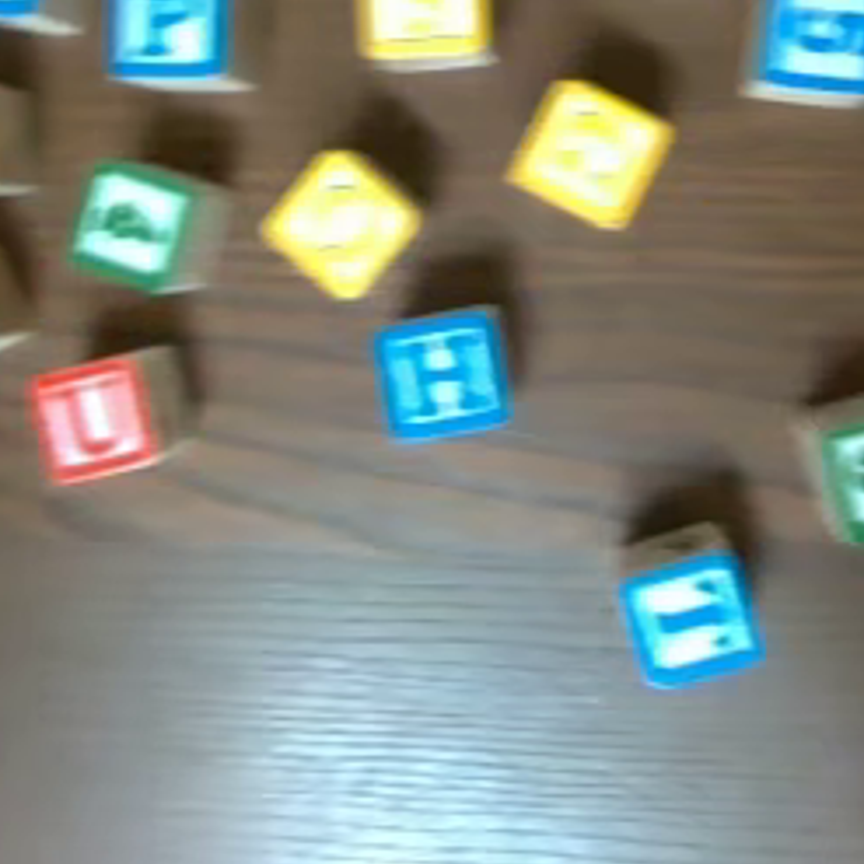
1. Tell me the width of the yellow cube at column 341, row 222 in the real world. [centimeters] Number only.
3.3
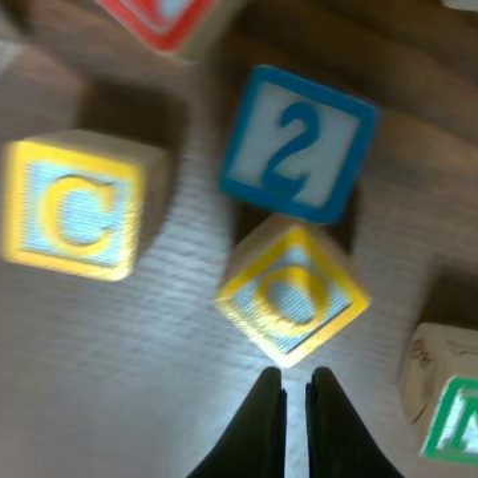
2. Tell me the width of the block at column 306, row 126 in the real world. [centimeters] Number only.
3.0
